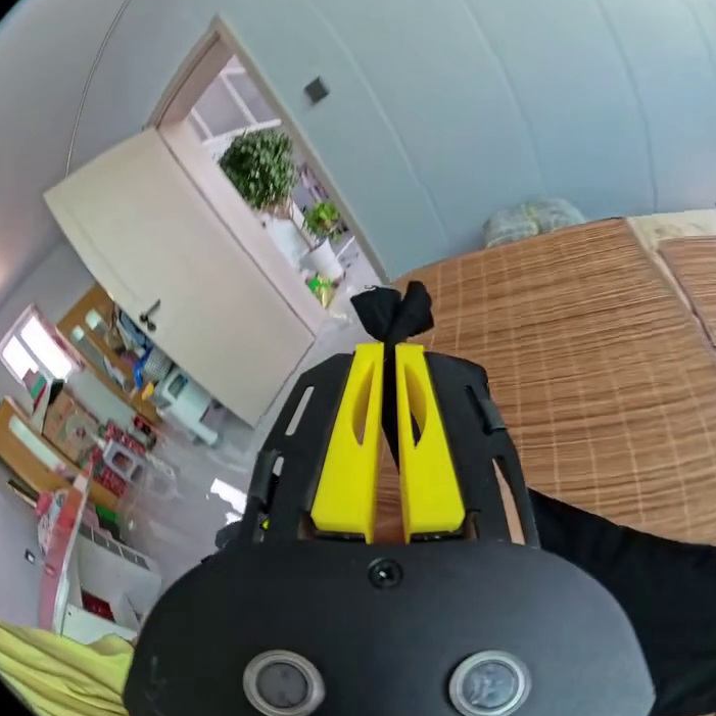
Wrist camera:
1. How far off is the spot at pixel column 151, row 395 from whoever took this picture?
2.35 meters
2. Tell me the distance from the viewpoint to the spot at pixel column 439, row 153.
1.26 meters
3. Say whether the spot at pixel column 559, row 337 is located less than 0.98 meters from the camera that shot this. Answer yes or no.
yes
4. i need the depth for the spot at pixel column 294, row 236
3.30 meters
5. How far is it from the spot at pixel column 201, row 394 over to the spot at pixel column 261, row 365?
0.70 meters
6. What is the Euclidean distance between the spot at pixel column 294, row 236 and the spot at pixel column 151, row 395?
2.38 meters
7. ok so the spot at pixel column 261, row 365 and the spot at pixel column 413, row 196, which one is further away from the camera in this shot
the spot at pixel column 261, row 365
